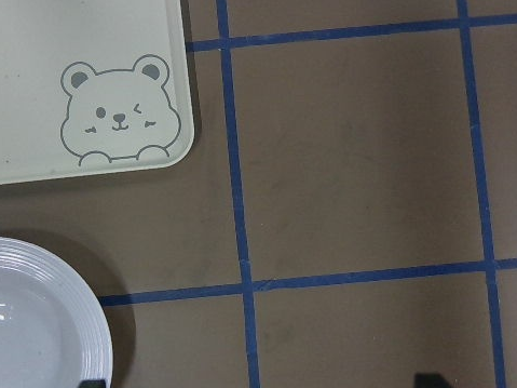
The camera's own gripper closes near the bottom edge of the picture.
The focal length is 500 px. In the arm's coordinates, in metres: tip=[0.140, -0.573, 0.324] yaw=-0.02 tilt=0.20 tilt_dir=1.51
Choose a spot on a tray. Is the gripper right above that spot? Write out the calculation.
Tray: at (31, 63)
Spot straight below the gripper: (232, 296)
Error right in the picture: about -0.190 m
Error up in the picture: about 0.228 m
Picture right, in the arm's axes = (cos(yaw), sin(yaw)) = (cos(-0.02), sin(-0.02)) = (1.000, -0.020)
Picture up, in the arm's axes = (-sin(yaw), cos(yaw)) = (0.020, 1.000)
Move = error right * picture right + error up * picture up = -0.190 * (1.000, -0.020) + 0.228 * (0.020, 1.000) = (-0.185, 0.232) m
Goal = tip + move = (0.140, -0.573) + (-0.185, 0.232) = (-0.045, -0.341) m
Length of the move = sqrt((-0.185)^2 + 0.232^2) = 0.297 m
Lined up (within 0.02 m)? 0.297 >= 0.02, so no
